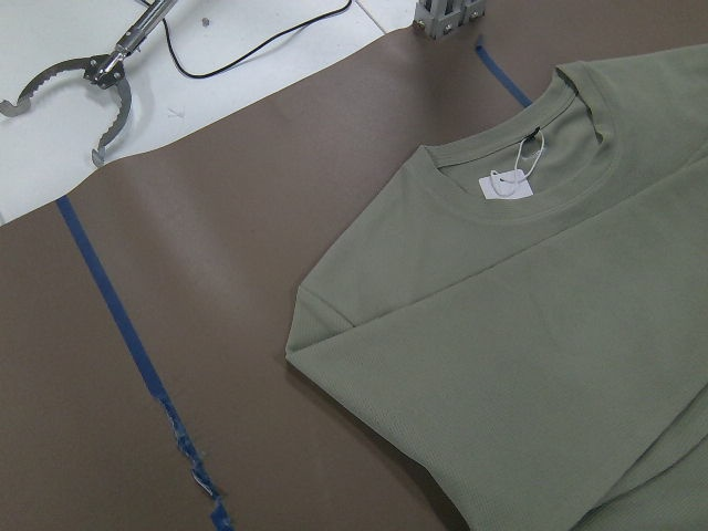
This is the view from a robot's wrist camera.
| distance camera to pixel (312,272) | 41 cm |
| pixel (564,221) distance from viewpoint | 44 cm |
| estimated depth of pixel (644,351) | 40 cm |
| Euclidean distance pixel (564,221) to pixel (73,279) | 40 cm |
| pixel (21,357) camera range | 36 cm |
